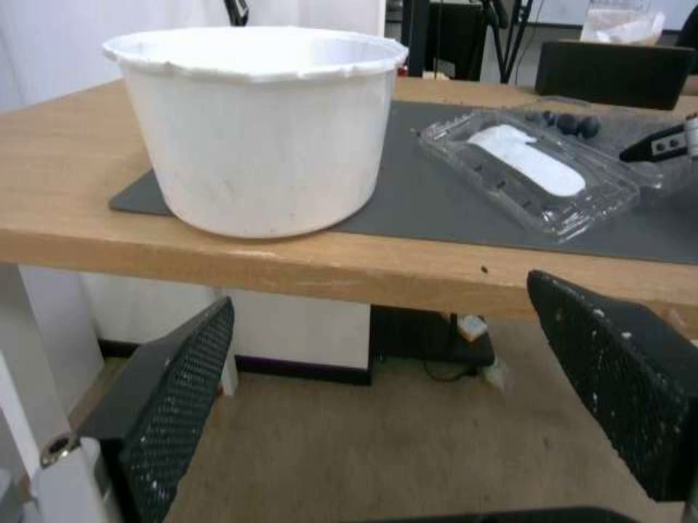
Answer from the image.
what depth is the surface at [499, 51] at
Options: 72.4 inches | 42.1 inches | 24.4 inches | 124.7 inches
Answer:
72.4 inches
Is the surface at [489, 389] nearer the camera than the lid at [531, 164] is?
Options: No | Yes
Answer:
No
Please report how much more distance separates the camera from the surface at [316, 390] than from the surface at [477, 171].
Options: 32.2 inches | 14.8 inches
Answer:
32.2 inches
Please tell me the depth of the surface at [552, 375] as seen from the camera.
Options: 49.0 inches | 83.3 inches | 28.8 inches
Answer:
49.0 inches
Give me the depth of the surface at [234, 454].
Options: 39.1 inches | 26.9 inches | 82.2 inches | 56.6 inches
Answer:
39.1 inches
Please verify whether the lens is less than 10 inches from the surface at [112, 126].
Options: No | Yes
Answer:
No
